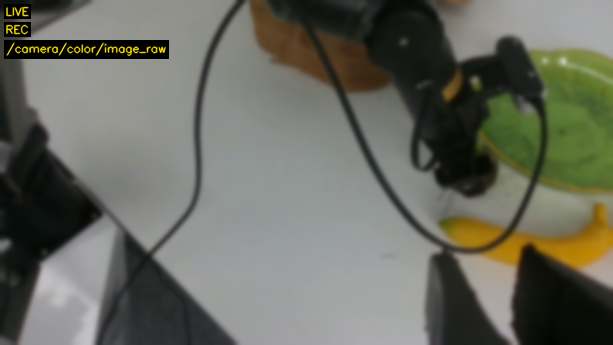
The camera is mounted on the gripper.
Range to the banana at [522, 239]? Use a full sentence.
Looking through the camera, the banana at [522, 239] is about 46.5 cm away.
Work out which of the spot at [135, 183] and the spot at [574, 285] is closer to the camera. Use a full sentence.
Looking at the spot at [135, 183] and the spot at [574, 285], what sits nearer the lens is the spot at [574, 285].
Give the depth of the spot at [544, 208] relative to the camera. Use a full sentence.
Looking through the camera, the spot at [544, 208] is about 51.5 cm away.
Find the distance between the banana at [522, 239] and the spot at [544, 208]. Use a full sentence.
The actual distance between the banana at [522, 239] and the spot at [544, 208] is close to 7.7 cm.
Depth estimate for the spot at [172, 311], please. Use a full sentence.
The camera is separated from the spot at [172, 311] by 126.4 cm.
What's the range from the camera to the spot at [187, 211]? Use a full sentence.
From where the picture was taken, the spot at [187, 211] is about 56.3 cm away.
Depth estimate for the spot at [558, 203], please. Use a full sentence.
The distance between the lens and the spot at [558, 203] is 51.6 cm.
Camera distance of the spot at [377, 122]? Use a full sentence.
The spot at [377, 122] is at a depth of 62.1 cm.
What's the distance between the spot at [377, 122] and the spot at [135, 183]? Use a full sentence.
Measured point to point, the spot at [377, 122] and the spot at [135, 183] are 34.9 cm apart.
